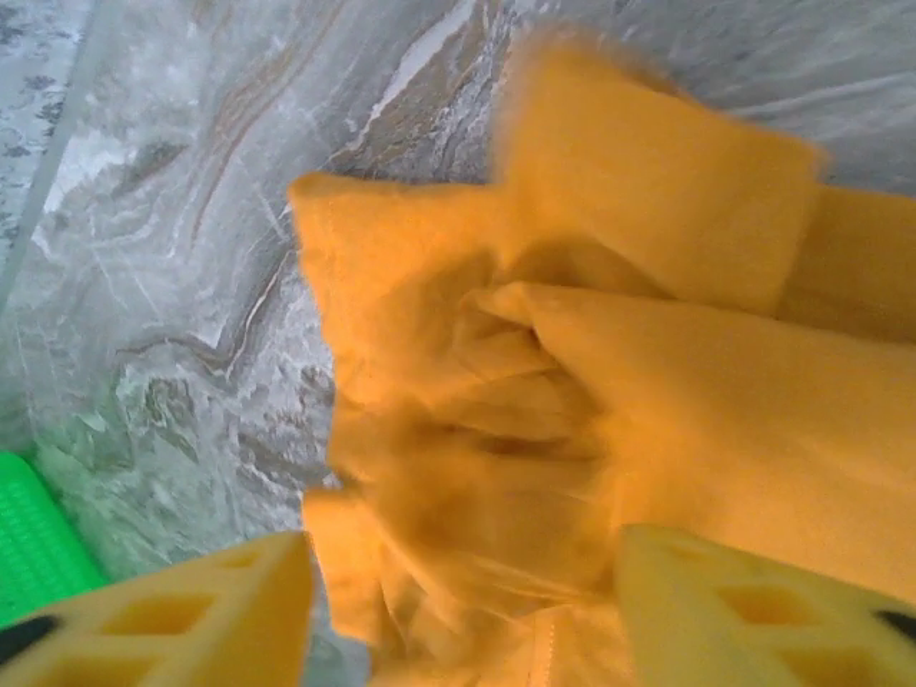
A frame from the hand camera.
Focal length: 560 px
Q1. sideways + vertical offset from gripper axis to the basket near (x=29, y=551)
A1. 30.4 cm left, 22.7 cm down

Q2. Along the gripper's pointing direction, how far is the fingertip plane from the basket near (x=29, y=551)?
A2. about 22.3 cm

